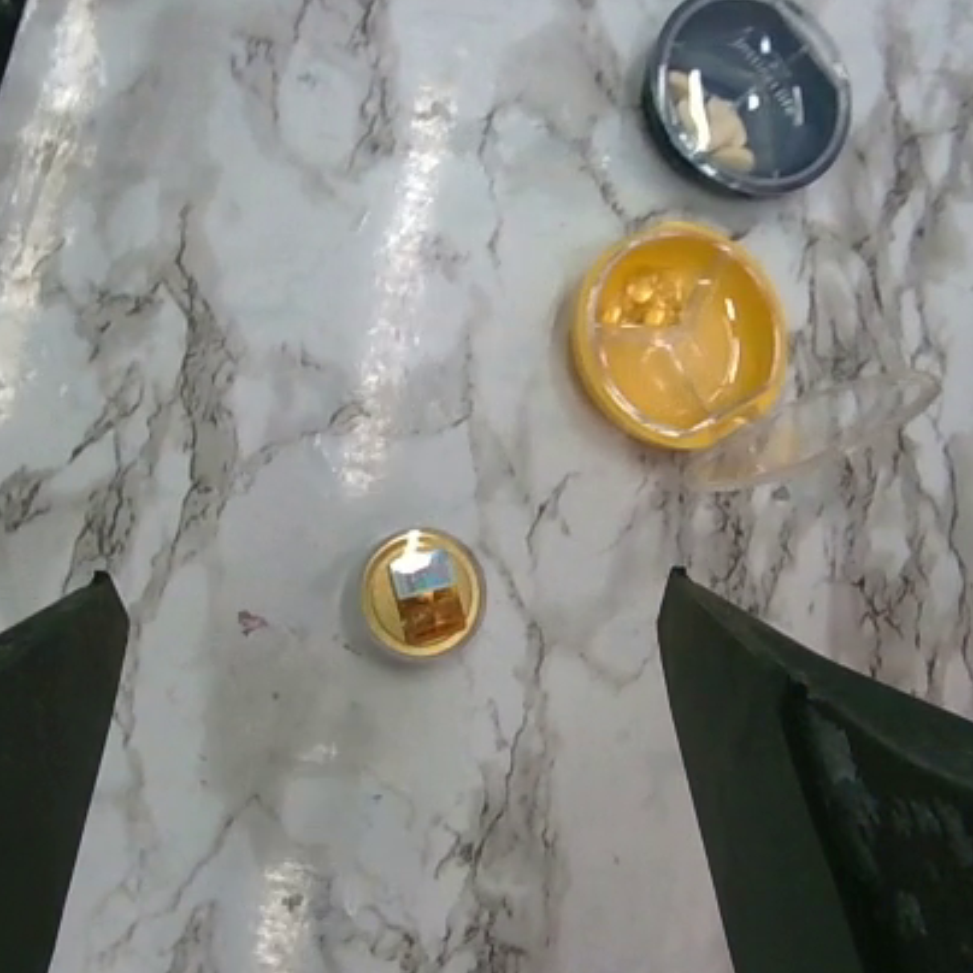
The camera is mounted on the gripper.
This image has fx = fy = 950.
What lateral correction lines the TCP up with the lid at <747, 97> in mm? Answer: right: 119 mm
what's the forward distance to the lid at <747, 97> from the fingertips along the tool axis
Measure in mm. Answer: about 229 mm
